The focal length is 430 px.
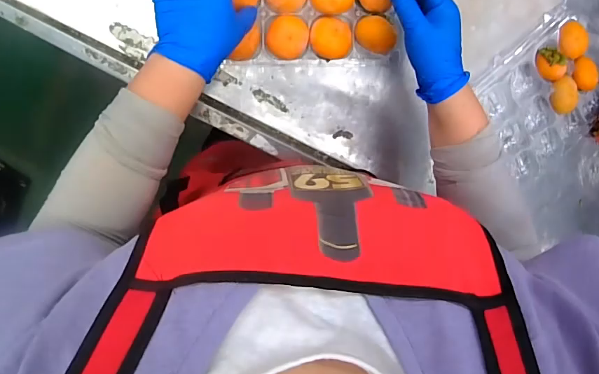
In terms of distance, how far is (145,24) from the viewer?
45.7 cm

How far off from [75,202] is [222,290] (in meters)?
0.19

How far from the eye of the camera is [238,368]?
200 millimetres

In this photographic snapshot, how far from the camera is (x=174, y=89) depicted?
350 millimetres

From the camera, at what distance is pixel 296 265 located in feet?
0.77

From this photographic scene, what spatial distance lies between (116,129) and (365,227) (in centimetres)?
22.2

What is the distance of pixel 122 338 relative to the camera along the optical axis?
0.20 meters

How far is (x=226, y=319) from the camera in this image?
0.21 meters

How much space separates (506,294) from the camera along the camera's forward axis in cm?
23.6

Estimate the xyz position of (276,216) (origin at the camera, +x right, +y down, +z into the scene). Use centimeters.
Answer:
(-1.4, 1.8, 26.6)

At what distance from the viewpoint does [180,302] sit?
217mm

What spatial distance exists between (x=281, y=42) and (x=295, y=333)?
332 millimetres

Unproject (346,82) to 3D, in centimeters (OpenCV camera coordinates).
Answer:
(6.0, -12.6, 52.2)

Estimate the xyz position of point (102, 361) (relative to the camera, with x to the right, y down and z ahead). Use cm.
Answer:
(-8.9, 9.1, 18.6)

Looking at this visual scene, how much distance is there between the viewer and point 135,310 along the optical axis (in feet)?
0.69

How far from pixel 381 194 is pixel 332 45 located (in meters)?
0.24
